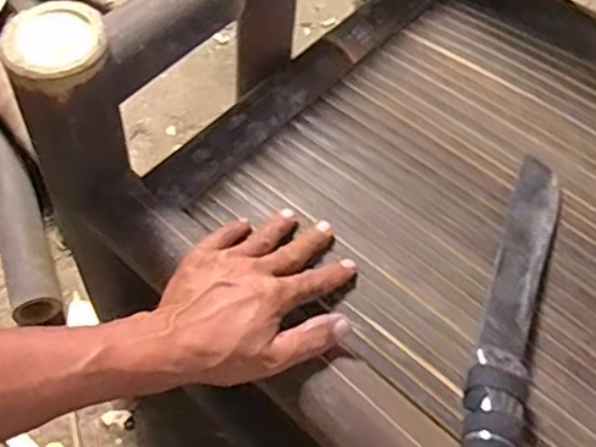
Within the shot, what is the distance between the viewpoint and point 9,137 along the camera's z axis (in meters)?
0.960

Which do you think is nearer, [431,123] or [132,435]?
[431,123]

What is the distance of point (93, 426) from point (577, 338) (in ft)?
1.756

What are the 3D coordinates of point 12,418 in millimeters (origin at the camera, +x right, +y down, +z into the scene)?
(-182, 125, 435)

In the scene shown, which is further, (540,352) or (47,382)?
(540,352)

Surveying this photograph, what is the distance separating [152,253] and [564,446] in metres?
0.331

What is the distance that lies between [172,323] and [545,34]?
1.660 ft

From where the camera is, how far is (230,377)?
0.509 meters

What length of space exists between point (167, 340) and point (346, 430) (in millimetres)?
140

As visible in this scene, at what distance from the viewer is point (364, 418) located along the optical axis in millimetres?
511

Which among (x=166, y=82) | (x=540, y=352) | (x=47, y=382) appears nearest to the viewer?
(x=47, y=382)

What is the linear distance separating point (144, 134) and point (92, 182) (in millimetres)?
534

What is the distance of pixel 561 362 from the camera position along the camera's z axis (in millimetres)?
566

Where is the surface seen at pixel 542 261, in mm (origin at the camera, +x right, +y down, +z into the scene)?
(190, 29, 596)

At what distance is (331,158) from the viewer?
654 millimetres

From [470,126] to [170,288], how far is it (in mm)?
336

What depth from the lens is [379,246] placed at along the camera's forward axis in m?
0.624

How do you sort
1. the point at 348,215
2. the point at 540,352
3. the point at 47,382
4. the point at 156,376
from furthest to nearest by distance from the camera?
the point at 348,215 > the point at 540,352 > the point at 156,376 > the point at 47,382

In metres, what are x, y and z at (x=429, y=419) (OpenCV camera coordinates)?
(0.088, 0.135, 0.516)

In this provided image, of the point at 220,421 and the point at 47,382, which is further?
the point at 220,421

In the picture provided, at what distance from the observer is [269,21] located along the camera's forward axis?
0.658 metres

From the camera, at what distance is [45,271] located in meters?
0.853

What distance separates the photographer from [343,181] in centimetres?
64.6
